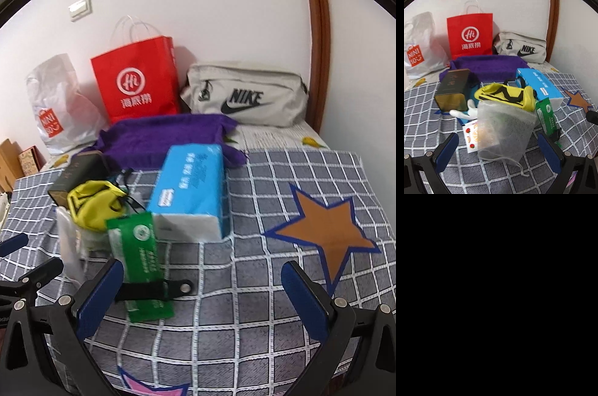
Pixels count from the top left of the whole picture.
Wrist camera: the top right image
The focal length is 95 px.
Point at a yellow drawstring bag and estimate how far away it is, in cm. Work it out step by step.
Position in the image: (508, 94)
Edges: (480, 88), (535, 100)
Size in the image = √((535 - 480)² + (100 - 88)²) = 56 px
True size ≈ 10.5 cm
Depth = focal length × true size / size in the image = 95 × 10.5 / 56 = 17.8 cm
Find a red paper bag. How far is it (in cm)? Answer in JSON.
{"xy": [471, 33], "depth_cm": 34.6}
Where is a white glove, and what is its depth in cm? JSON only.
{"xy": [472, 112], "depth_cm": 18.5}
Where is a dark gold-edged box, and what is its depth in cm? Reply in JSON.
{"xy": [452, 90], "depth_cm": 19.0}
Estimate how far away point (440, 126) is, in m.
0.188
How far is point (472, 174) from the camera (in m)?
0.131
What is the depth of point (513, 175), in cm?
13.7
